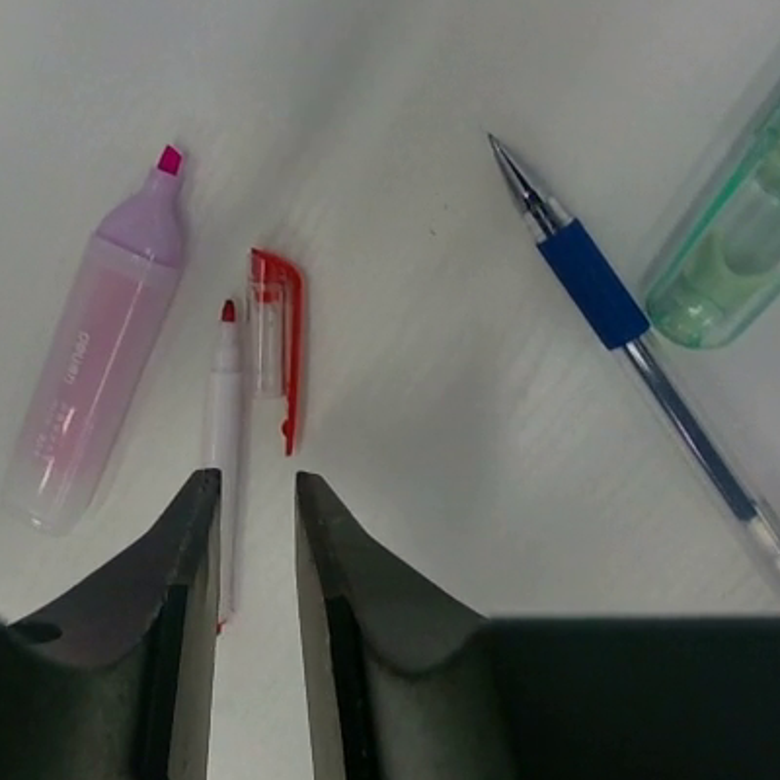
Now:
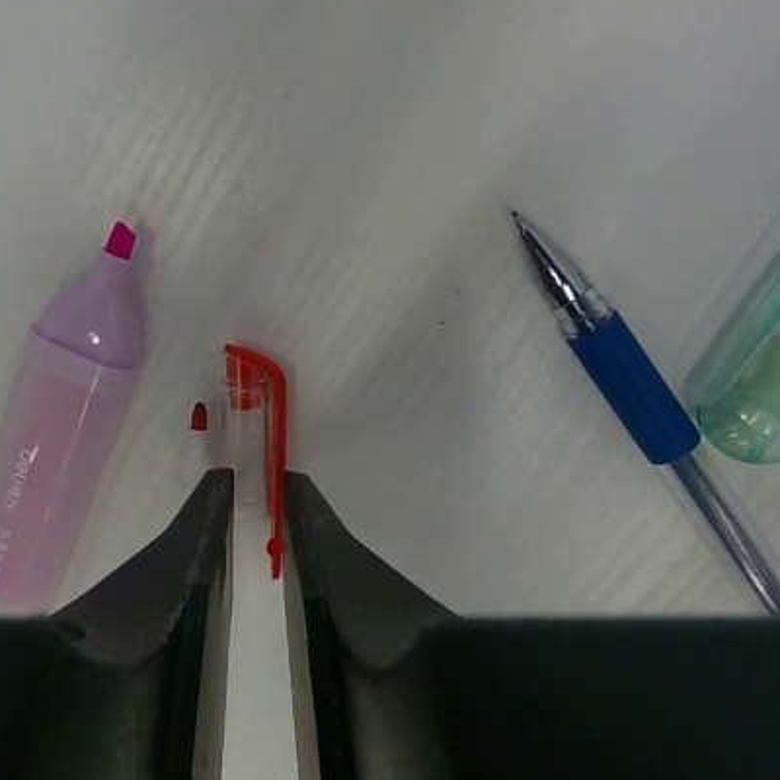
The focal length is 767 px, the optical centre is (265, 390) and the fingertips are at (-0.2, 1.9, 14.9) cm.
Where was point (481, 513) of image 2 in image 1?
[463, 393]
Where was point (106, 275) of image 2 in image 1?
[156, 189]
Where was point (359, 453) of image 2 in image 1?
[362, 341]
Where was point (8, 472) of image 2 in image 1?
[69, 353]
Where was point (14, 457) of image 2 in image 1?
[74, 339]
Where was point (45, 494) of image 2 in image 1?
[100, 371]
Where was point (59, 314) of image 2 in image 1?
[116, 221]
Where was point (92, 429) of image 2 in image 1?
[141, 317]
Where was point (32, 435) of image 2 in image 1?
[90, 321]
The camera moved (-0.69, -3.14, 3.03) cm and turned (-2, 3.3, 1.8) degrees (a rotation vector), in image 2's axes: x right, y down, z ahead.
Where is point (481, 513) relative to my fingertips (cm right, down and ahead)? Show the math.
Same point in image 1: (463, 393)
Lens distortion: small
Without the rotation = (463, 393) rotated by (2, -3.3, -1.8) degrees = (416, 361)
Shift in y = 361 - 513 = -152 px
Pixels from centre = 361 - 390 = -29 px
Depth = (focal length * move down - pixels from centre * move ahead) / shift = (767 * (-3.14) - (-29) * 3.03) / (-152) = (-2408.38 - (-87.87)) / (-152) = -2320.51 / (-152) = 15.3 cm
Right of the camera = (x - centre x) * depth / focal length = (481 - 265) * 15.3 / 767 = 4.3 cm
Down from the camera = (y - centre y) * depth / focal length = (513 - 390) * 15.3 / 767 = 2.5 cm
From the fingertips = (right, down, depth) - fingertips = (4.3, 2.5, 15.3) - (-0.2, 1.9, 14.9) = (4.5, 0.6, 0.4) cm
Between the fingers? maybe
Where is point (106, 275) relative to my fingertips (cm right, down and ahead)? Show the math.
Same point in image 1: (156, 189)
Lens distortion: small
Without the rotation = (156, 189) rotated by (2, -3.3, -1.8) degrees = (102, 162)
Shift in y = 162 - 275 = -113 px
Pixels from centre = 162 - 390 = -228 px
Depth = (focal length * move down - pixels from centre * move ahead) / shift = (767 * (-3.14) - (-228) * 3.03) / (-113) = (-2408.38 - (-690.84)) / (-113) = -1717.54 / (-113) = 15.2 cm
Right of the camera = (x - centre x) * depth / focal length = (106 - 265) * 15.2 / 767 = -3.2 cm
Down from the camera = (y - centre y) * depth / focal length = (275 - 390) * 15.2 / 767 = -2.3 cm
From the fingertips = (right, down, depth) - fingertips = (-3.2, -2.3, 15.2) - (-0.2, 1.9, 14.9) = (-3.0, -4.2, 0.3) cm
Between the fingers? no
